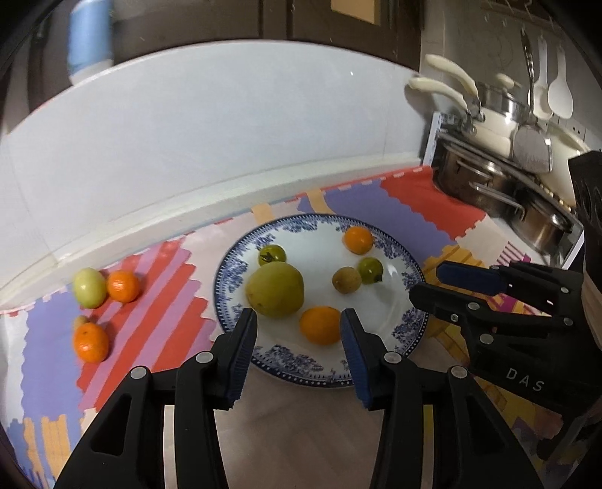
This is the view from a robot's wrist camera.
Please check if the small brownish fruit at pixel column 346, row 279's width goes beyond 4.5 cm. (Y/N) N
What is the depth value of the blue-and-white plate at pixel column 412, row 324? 18.5 cm
